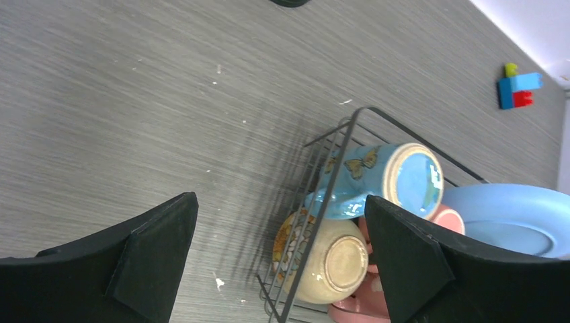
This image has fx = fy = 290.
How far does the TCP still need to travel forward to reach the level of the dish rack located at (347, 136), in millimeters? About 115 mm
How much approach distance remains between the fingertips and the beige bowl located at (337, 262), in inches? About 1.3 in
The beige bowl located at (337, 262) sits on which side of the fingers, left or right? Right
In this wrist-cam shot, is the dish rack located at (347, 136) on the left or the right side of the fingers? Right
